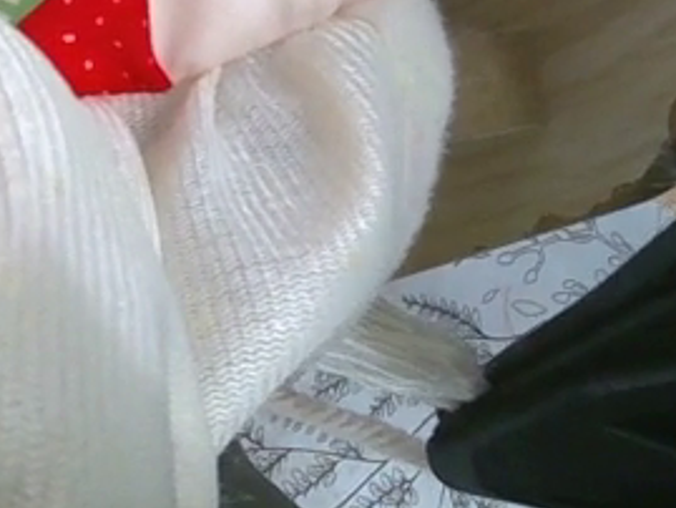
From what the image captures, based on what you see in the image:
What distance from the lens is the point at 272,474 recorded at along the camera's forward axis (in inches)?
9.66

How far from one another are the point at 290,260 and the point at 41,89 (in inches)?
1.12

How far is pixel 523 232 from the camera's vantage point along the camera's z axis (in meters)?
0.147

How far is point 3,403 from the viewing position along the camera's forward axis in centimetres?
7.0

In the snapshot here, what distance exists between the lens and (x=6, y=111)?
0.242ft

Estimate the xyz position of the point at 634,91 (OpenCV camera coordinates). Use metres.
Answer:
(0.033, -0.018, 0.129)

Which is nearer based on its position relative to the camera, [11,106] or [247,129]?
[11,106]

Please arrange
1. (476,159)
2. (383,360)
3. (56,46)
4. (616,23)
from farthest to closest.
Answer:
1. (383,360)
2. (476,159)
3. (616,23)
4. (56,46)

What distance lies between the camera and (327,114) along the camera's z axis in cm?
10.3

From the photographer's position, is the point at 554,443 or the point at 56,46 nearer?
the point at 56,46

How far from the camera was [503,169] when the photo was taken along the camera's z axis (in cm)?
14.6

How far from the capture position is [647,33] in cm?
12.6

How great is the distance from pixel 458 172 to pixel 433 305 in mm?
132

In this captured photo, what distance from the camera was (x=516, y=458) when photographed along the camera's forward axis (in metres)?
0.172

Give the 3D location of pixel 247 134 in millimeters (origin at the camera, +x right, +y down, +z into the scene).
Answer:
(-9, -11, 102)

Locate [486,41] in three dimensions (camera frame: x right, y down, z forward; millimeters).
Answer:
(17, -26, 136)

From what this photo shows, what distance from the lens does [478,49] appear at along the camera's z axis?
13.6 cm

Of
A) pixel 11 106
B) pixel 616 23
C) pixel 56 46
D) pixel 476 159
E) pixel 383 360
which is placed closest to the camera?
pixel 11 106

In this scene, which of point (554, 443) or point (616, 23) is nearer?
point (616, 23)

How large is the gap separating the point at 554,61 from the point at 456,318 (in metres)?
0.153

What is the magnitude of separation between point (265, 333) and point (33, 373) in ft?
0.082

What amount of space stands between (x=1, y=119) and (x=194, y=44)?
35mm
